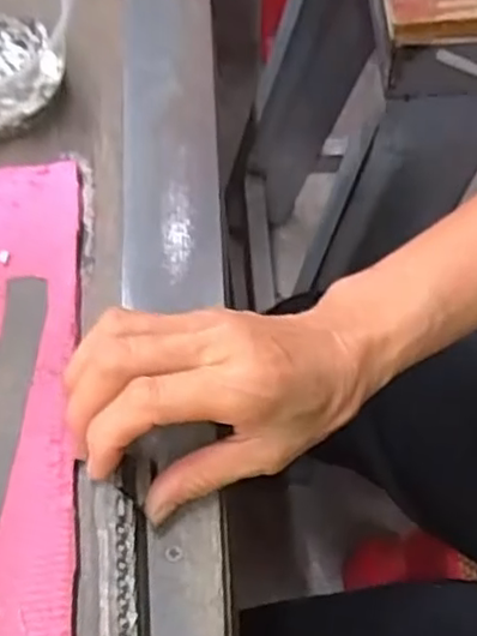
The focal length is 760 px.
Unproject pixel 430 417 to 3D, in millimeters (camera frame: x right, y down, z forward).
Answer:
(153, 80, 587)

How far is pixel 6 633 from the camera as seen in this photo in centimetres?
29.9

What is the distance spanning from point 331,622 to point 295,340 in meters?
0.279

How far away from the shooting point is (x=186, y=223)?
39.5 cm

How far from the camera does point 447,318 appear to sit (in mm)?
351

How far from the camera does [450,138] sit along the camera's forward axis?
0.597 m

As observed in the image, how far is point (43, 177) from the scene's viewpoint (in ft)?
1.336

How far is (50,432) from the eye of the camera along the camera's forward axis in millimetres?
341

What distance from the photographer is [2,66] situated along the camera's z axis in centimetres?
44.2

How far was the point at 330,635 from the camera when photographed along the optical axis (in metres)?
0.489

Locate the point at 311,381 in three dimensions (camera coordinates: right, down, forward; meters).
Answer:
(0.030, 0.027, 0.310)

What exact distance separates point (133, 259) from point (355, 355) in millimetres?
126

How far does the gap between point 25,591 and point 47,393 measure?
0.291ft

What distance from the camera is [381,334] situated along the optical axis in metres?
0.339

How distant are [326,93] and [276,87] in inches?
2.34

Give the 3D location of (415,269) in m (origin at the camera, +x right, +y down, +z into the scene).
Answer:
(0.084, -0.021, 0.359)
